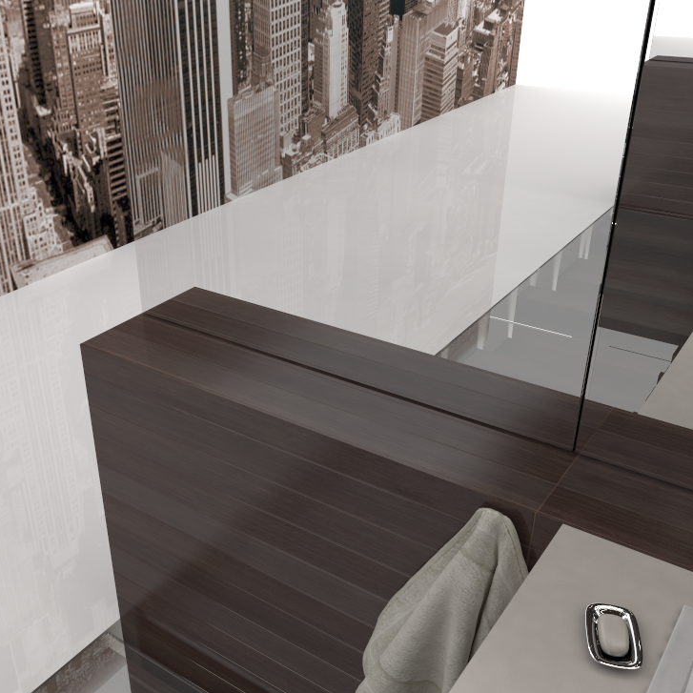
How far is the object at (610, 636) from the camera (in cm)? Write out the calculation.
Opposite edges: (613, 604), (613, 667)
Real size ≈ 7.9 cm
Size in pixels = 667 - 604 = 63 px
Focal length ≈ 850 px
Depth = focal length · real size / size in pixels = 850 · 7.9 / 63 = 106.6 cm
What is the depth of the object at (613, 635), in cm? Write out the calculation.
Opposite edges: (613, 613), (613, 657)
Real size ≈ 5.4 cm
Size in pixels = 657 - 613 = 44 px
Depth = focal length · real size / size in pixels = 850 · 5.4 / 44 = 104.3 cm
